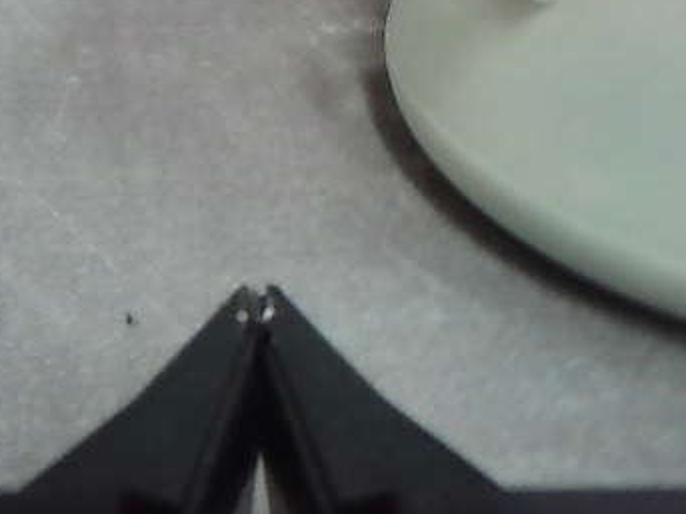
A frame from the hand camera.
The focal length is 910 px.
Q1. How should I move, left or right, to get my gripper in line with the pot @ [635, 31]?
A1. right

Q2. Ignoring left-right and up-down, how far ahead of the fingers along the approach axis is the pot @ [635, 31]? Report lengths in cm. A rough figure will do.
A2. 12 centimetres

